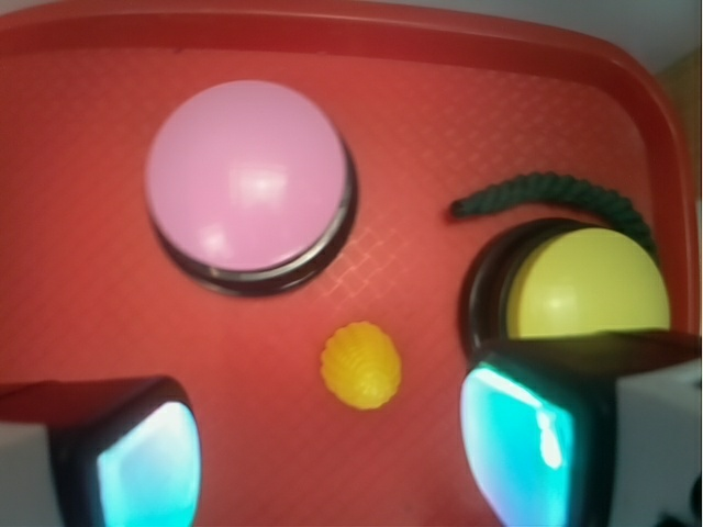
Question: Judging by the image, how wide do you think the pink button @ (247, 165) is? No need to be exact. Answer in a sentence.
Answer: The breadth of the pink button @ (247, 165) is about 0.07 meters.

